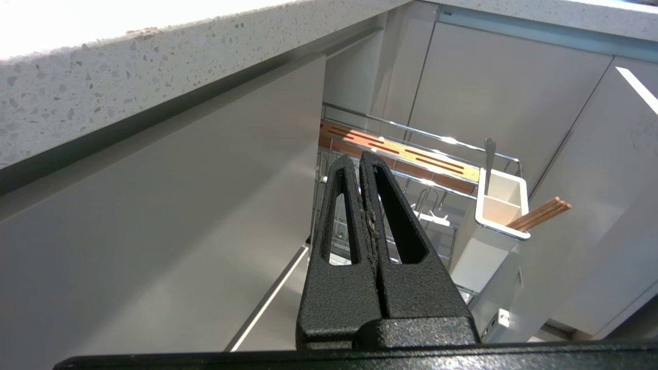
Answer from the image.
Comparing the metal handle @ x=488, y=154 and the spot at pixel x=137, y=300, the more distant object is the metal handle @ x=488, y=154.
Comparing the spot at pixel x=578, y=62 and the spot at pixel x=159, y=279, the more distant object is the spot at pixel x=578, y=62.
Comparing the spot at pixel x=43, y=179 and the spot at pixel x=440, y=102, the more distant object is the spot at pixel x=440, y=102.
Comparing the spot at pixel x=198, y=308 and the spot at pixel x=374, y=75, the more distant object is the spot at pixel x=374, y=75.
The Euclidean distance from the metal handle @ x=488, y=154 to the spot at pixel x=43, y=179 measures 24.2 inches.
